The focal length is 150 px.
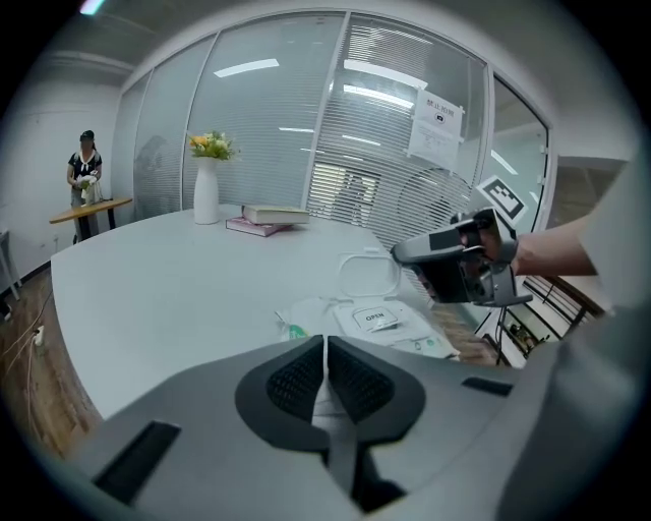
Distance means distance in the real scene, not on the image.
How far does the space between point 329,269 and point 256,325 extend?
205 mm

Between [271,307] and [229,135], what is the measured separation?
1230 millimetres

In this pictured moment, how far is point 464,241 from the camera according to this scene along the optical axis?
140 mm

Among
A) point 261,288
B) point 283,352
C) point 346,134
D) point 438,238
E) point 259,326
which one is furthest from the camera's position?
point 346,134

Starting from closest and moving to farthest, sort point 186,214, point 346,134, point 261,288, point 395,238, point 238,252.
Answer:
point 261,288 → point 238,252 → point 186,214 → point 346,134 → point 395,238

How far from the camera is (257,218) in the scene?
44.8 cm

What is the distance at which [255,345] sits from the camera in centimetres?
14.7

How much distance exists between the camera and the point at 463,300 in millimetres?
164

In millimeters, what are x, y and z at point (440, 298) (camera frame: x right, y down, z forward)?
(157, 51, 177)

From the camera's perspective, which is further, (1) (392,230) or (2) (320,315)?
(1) (392,230)

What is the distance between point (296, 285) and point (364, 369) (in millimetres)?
212

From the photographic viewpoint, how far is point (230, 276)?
0.811ft

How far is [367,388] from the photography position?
0.062 metres

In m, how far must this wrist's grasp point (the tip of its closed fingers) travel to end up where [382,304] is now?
0.089

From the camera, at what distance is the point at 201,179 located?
412 mm

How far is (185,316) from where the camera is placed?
0.148m

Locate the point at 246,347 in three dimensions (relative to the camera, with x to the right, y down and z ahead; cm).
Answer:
(-8.4, 9.3, 14.2)

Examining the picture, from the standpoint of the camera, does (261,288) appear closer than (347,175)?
Yes

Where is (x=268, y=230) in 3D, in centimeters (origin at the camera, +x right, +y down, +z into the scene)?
(-18.0, -9.7, 46.5)

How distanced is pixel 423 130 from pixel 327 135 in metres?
0.579

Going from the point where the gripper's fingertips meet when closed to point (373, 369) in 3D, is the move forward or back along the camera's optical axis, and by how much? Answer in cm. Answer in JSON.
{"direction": "back", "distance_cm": 4.9}

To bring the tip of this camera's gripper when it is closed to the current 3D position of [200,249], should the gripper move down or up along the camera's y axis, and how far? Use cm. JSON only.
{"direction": "up", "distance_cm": 8.0}

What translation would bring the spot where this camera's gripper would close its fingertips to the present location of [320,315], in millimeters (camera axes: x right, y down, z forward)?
(-12, 3, 44)

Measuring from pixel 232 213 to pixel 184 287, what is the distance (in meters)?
0.625

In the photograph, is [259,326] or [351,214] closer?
[259,326]

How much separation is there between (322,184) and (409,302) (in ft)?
2.685

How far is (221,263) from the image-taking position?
277 millimetres
